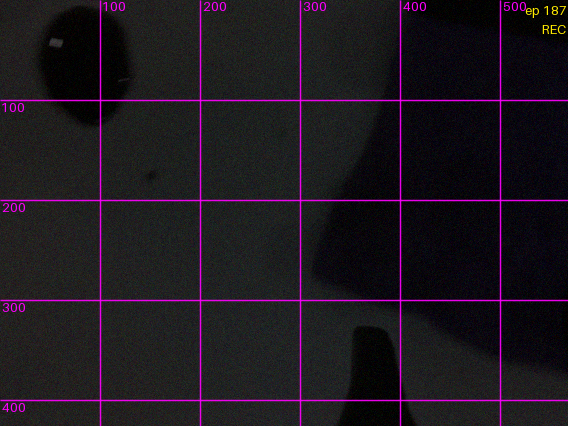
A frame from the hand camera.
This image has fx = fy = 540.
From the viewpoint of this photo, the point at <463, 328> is 21 centimeters away.
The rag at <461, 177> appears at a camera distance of 20 centimeters.
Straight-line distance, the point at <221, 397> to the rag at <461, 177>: 14 centimeters.
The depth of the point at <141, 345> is 24 centimeters.
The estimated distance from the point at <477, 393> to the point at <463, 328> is 4 centimeters.
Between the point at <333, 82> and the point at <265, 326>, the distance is 10 centimeters.
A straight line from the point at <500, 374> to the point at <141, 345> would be 15 centimeters long.
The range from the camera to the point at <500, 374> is 22 centimeters.
